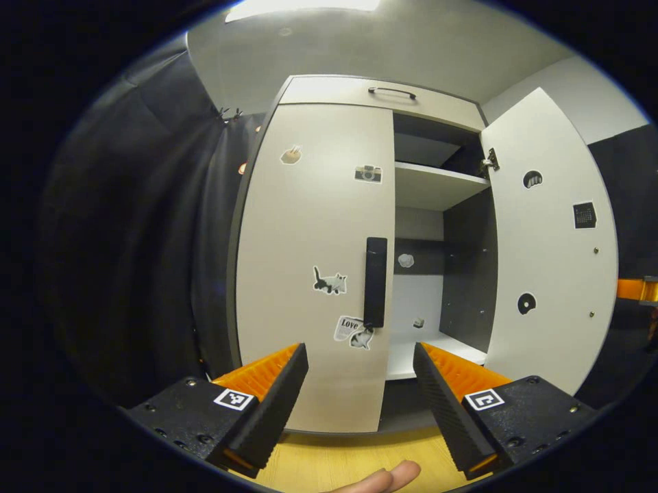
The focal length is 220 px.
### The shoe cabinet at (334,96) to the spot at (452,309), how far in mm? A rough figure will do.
702 mm

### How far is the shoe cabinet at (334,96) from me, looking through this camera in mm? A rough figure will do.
375 mm

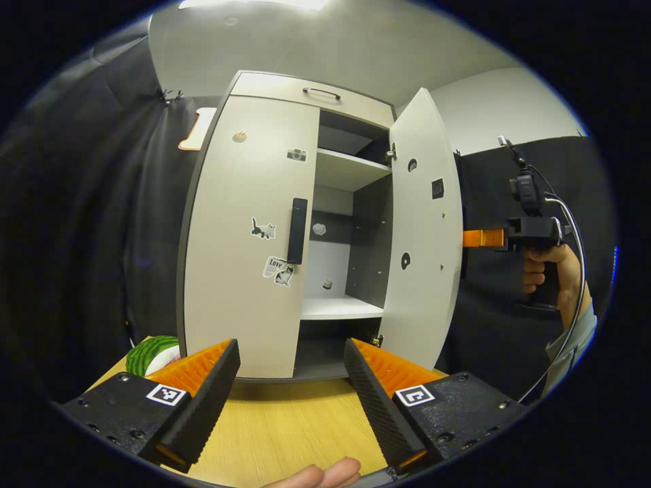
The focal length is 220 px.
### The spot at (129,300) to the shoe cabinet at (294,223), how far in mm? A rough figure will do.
850 mm

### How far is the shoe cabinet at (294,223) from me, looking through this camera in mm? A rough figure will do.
407 mm

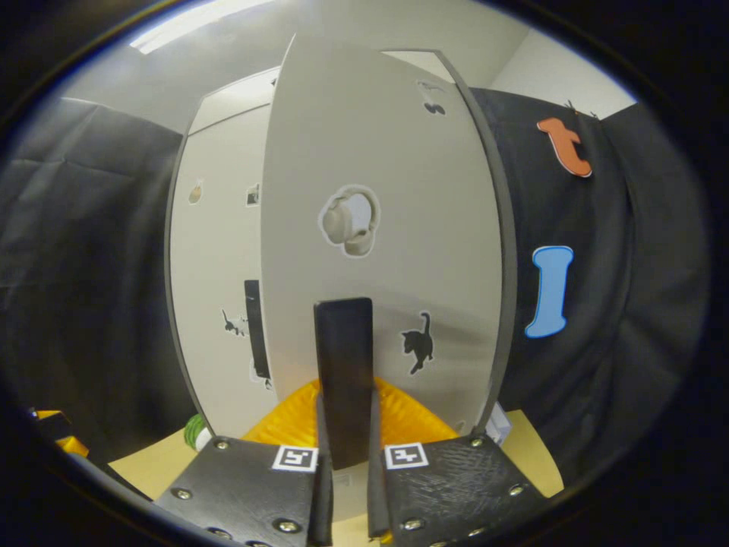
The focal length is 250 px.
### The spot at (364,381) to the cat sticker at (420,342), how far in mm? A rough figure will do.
65 mm

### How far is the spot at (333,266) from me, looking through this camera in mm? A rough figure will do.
154 mm

